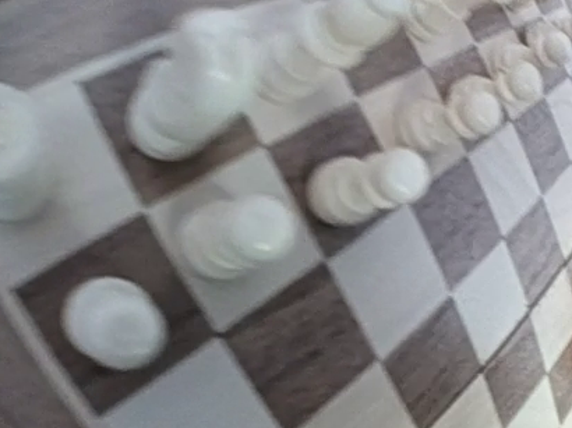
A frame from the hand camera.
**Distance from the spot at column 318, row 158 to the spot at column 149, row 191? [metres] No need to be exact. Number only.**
0.04

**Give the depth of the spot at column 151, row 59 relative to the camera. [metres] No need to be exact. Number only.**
0.09

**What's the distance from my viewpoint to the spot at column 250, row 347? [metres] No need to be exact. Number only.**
0.10

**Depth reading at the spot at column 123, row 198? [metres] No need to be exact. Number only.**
0.09

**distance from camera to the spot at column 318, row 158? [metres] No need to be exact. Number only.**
0.11

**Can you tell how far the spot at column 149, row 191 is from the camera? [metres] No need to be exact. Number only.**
0.09

